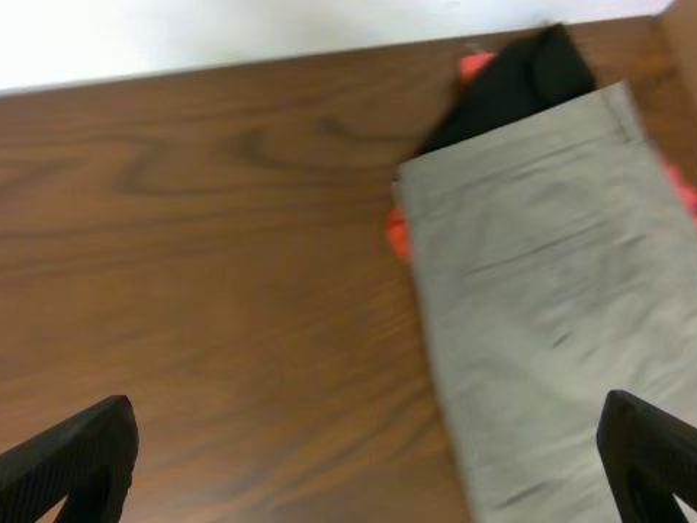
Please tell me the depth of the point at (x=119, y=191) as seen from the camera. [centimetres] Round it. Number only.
37
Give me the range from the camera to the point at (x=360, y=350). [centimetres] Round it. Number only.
37
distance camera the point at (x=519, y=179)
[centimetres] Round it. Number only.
38
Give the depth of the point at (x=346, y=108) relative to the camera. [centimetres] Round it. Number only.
42
